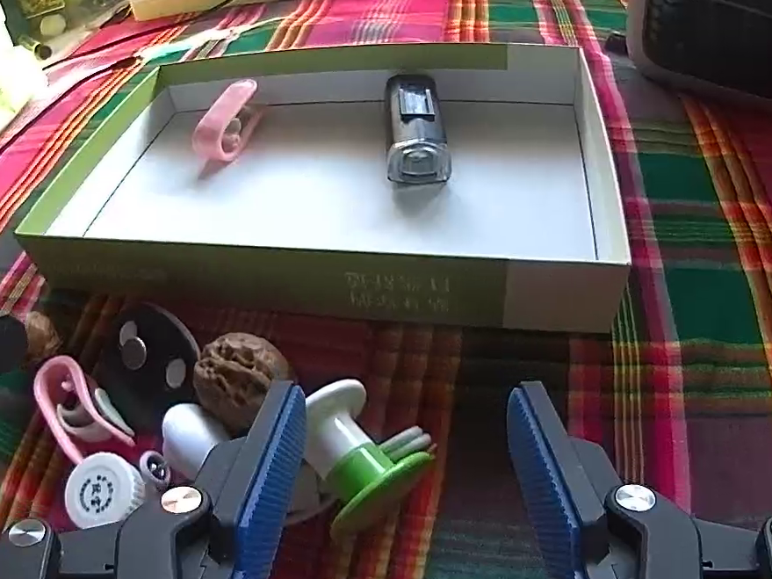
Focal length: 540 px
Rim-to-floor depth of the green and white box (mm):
35 millimetres
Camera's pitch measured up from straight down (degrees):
40 degrees
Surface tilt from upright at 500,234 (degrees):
88 degrees
